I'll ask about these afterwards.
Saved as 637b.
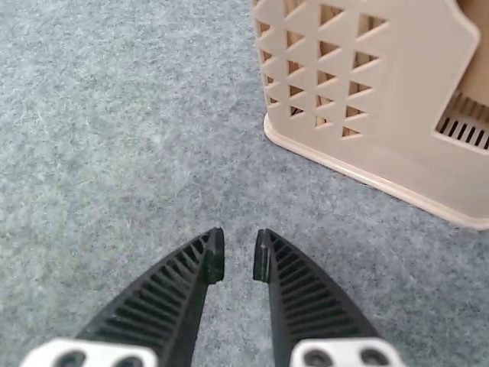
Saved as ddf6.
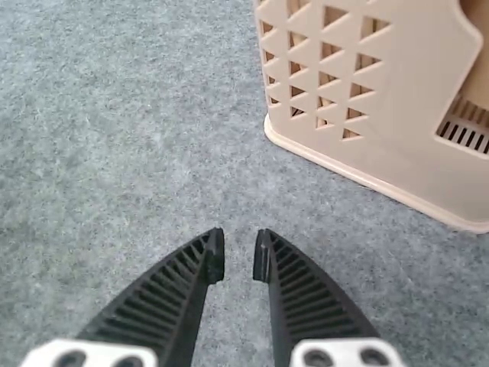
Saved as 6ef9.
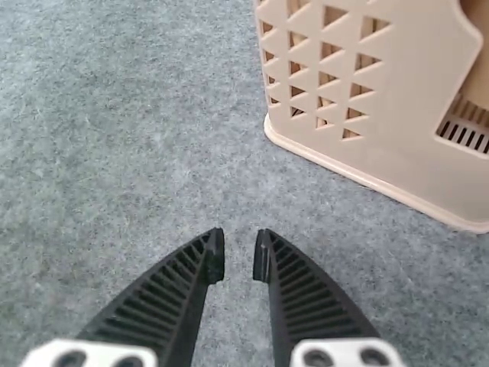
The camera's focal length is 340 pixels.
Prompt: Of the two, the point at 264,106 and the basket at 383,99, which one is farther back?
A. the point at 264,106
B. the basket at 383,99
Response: A. the point at 264,106

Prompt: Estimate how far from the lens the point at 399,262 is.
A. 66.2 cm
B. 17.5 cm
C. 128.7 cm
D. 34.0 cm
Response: B. 17.5 cm

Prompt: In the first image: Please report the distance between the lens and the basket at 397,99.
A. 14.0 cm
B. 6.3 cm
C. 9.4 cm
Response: A. 14.0 cm

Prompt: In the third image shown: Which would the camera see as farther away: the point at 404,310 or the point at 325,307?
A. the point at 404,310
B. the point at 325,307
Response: A. the point at 404,310

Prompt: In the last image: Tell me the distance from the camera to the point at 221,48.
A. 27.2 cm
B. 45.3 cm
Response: A. 27.2 cm

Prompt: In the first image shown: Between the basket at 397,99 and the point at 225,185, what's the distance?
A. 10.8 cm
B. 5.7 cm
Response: A. 10.8 cm

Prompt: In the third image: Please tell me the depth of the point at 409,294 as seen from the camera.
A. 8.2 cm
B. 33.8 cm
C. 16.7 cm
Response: C. 16.7 cm

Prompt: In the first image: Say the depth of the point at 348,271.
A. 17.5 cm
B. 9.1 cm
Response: A. 17.5 cm

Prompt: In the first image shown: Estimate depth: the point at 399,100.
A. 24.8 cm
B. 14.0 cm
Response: B. 14.0 cm

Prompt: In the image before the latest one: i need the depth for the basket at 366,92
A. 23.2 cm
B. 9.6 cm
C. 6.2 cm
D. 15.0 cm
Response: D. 15.0 cm

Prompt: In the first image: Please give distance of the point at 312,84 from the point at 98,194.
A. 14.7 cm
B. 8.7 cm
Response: A. 14.7 cm

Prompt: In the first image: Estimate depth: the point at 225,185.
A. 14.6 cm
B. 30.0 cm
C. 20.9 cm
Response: C. 20.9 cm

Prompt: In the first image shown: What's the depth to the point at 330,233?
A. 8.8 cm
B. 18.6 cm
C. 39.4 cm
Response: B. 18.6 cm

